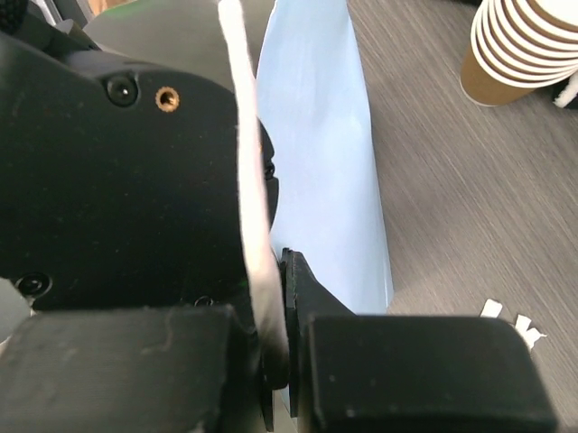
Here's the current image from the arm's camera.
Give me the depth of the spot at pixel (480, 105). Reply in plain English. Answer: I'd say 14.1 inches.
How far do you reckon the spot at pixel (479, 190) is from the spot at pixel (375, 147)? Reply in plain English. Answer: About 4.5 inches, straight-line.
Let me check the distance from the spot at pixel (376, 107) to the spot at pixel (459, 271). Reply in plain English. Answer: Around 7.5 inches.
